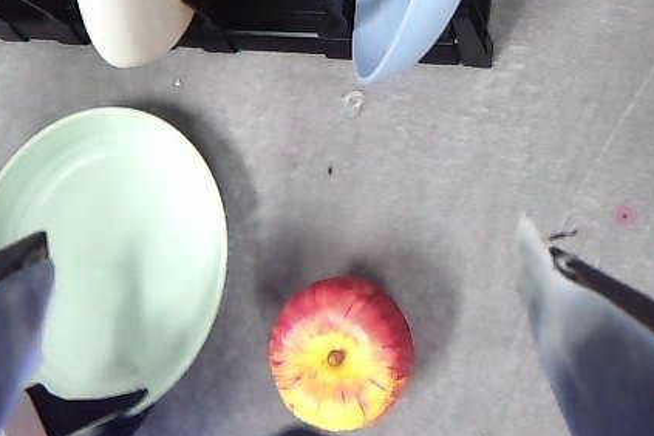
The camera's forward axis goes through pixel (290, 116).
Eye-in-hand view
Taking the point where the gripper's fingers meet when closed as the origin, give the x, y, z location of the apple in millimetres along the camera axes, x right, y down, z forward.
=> (24, 84, 193)
